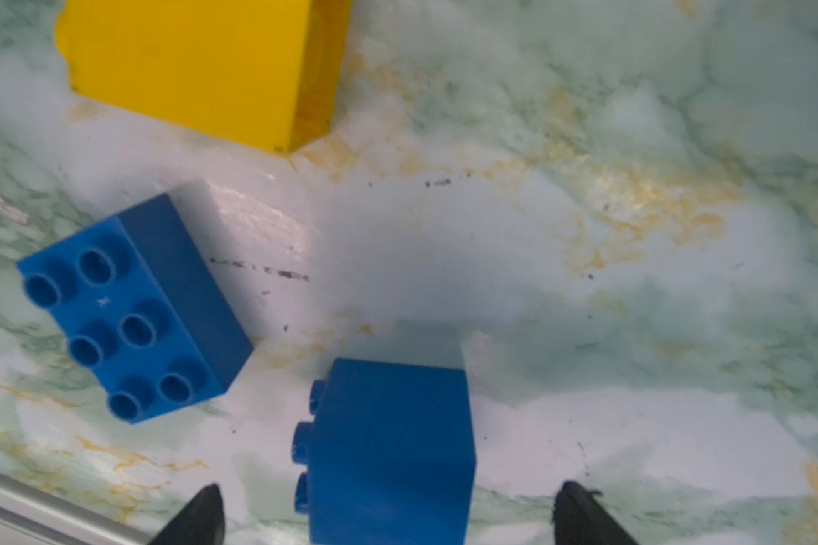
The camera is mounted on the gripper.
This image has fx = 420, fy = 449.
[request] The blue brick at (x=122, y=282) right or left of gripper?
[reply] left
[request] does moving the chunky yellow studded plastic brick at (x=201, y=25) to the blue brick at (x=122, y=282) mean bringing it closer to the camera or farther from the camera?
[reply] farther
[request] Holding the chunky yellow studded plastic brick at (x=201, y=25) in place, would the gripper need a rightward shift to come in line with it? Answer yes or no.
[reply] no
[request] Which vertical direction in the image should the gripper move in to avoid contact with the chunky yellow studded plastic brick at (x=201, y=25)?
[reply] down
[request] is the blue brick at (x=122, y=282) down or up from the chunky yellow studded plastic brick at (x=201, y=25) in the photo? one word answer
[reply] down
